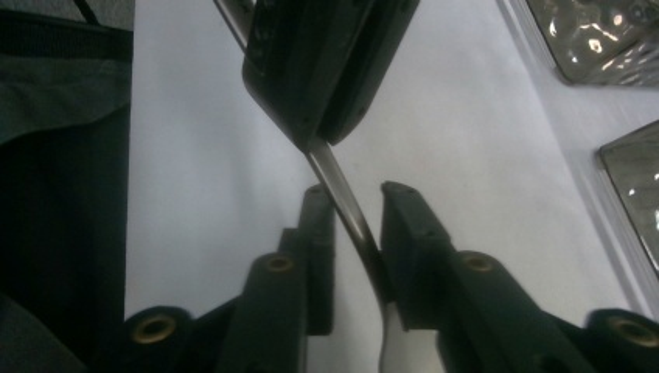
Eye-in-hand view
> Relative to the camera, is point (86, 224) nearer than point (120, 47)?
yes
> Is point (243, 173) nearer the camera than point (80, 28), or is it the reverse?
point (243, 173)
> Work out how far point (24, 47) is from point (120, 47). Answer in m. A rough figure will do.
around 0.06m
